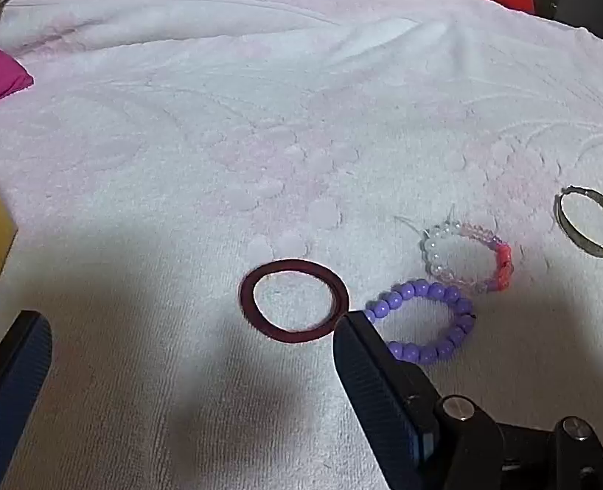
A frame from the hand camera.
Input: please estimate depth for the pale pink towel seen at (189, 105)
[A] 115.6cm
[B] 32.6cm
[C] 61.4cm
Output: [B] 32.6cm
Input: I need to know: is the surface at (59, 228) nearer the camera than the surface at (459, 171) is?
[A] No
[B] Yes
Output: [B] Yes
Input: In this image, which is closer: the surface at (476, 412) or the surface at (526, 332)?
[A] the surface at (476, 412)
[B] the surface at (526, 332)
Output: [A] the surface at (476, 412)
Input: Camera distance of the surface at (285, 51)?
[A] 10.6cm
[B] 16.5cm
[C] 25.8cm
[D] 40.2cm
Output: [D] 40.2cm
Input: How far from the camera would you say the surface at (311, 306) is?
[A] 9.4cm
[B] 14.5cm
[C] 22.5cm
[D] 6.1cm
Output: [C] 22.5cm
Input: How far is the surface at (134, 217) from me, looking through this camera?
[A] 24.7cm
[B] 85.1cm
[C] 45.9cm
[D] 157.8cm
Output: [A] 24.7cm
